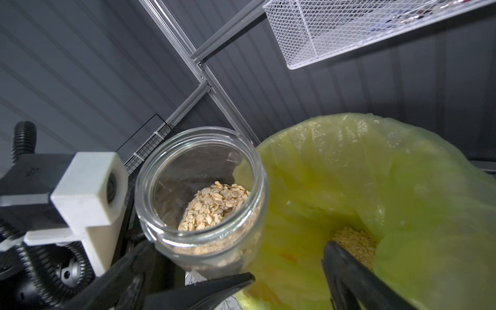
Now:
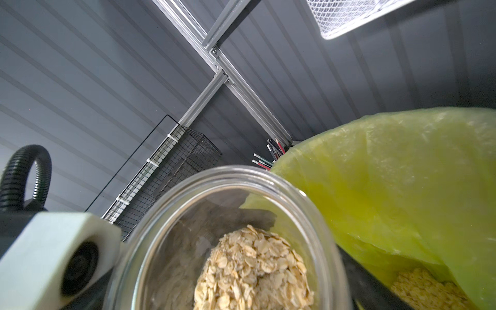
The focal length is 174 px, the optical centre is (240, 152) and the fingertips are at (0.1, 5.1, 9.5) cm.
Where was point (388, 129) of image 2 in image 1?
[324, 125]
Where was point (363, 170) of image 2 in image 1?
[311, 152]
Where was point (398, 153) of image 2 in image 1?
[332, 140]
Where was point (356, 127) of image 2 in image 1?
[306, 124]
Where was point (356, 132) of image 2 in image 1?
[306, 127]
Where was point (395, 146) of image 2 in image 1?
[328, 136]
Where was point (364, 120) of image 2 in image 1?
[311, 120]
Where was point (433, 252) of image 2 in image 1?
[351, 207]
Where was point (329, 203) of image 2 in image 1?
[290, 177]
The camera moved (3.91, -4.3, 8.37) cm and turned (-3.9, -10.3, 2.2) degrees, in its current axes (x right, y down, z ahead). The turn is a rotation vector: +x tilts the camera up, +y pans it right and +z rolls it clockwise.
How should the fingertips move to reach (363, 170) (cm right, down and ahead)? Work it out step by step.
Same point in image 1: (311, 152)
Lens distortion: small
With the camera's turn undone = (311, 152) rotated by (3.9, 10.3, -2.2) degrees = (351, 136)
Parallax in y = 136 - 170 = -34 px
Pixels from centre = 136 - 152 = -16 px
Depth = (focal length * move down - pixels from centre * move ahead) / parallax = (174 * (-4.3) - (-16) * 8.37) / (-34) = (-748.2 - (-133.92)) / (-34) = -614.28 / (-34) = 18.1 cm
Right of the camera: about 12.9 cm
Down from the camera: about 1.7 cm
From the fingertips = (right, down, depth) - fingertips = (12.9, 1.7, 18.1) - (0.1, 5.1, 9.5) = (12.8, -3.4, 8.6) cm
Would the fingertips close on that exact spot? no
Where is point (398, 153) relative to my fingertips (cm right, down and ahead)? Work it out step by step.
Same point in image 1: (332, 140)
Lens distortion: small, but non-square pixels can throw off triangulation
Estimated depth: about 15.8 cm
Right of the camera: about 14.5 cm
Down from the camera: about 0.1 cm
From the fingertips = (right, down, depth) - fingertips = (14.5, 0.1, 15.8) - (0.1, 5.1, 9.5) = (14.4, -5.0, 6.3) cm
Would the fingertips close on that exact spot? no
